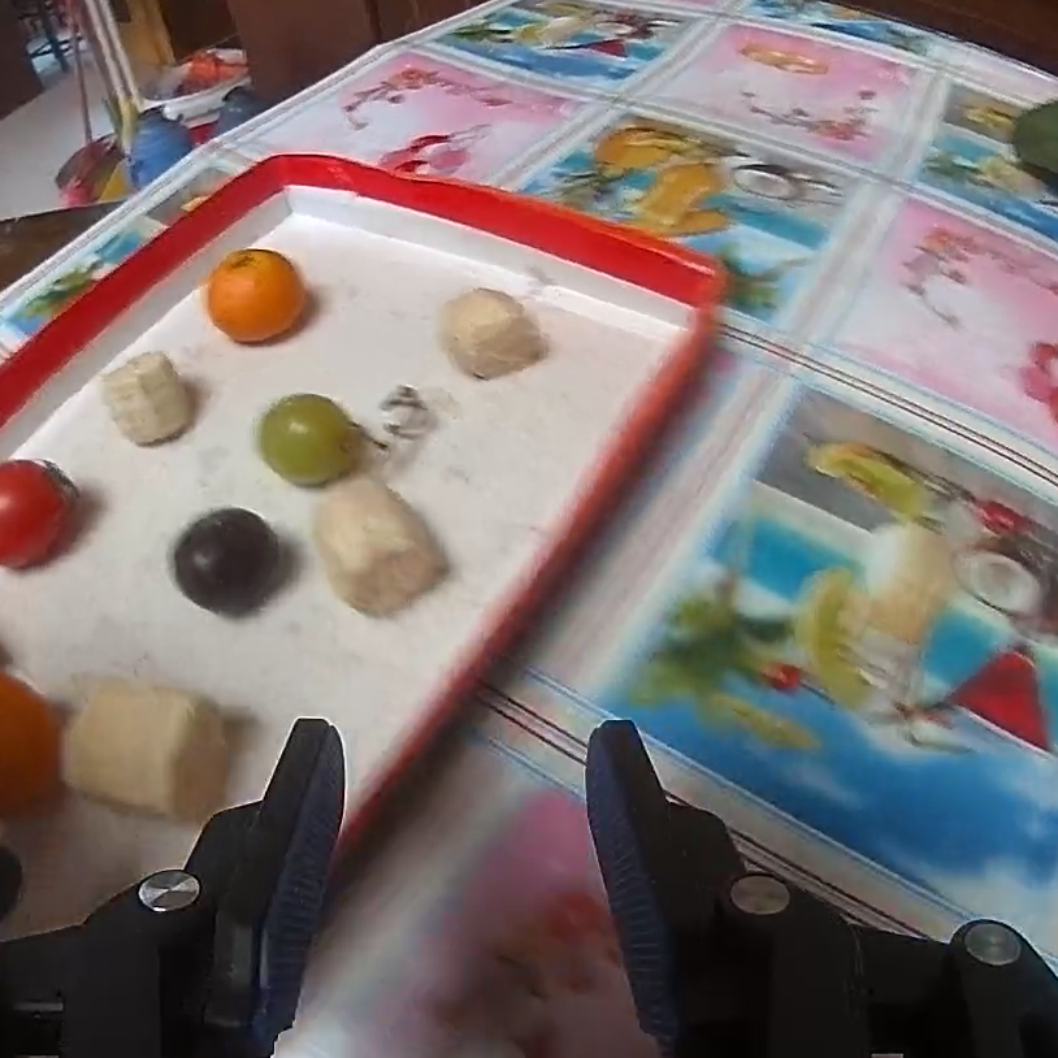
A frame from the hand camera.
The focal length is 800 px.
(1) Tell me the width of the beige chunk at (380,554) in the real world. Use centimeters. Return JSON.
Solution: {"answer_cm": 2.6}
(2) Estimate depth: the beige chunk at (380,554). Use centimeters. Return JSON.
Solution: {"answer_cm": 18.2}
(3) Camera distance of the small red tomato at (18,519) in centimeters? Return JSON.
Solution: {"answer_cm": 20.5}
